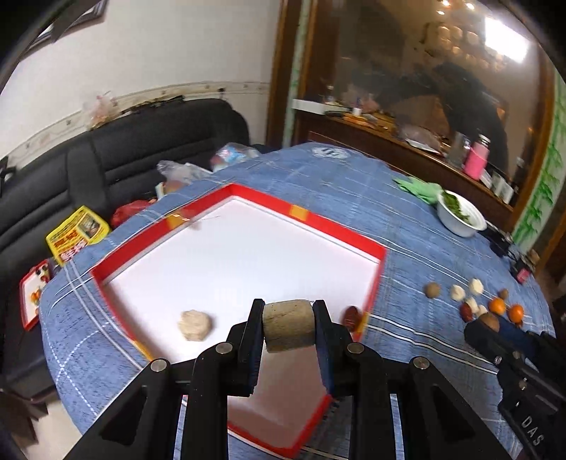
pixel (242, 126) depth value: 115.8 centimetres
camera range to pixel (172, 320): 18.2 centimetres
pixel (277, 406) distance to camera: 14.2 centimetres
